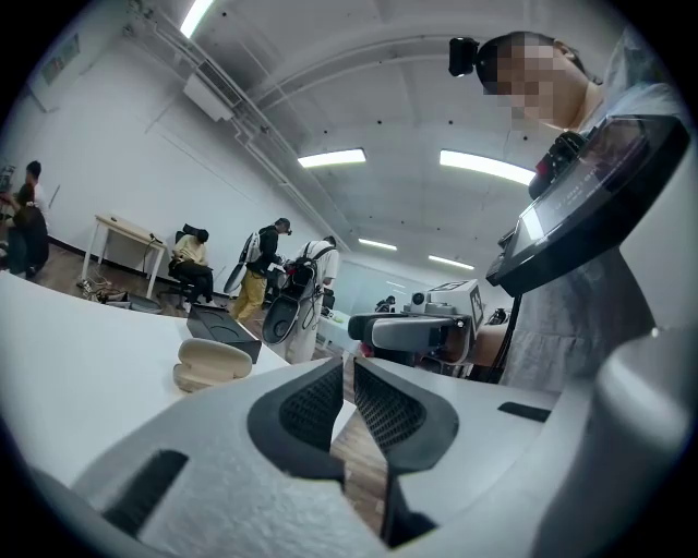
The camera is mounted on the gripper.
(1) If I'm looking through this camera, how far away is the case at pixel x=213, y=363 (feet)? Digits only.
Solution: 0.9
(2) Quick one: depth of the surface at x=461, y=208 (feet)? Digits only.
Solution: 10.0
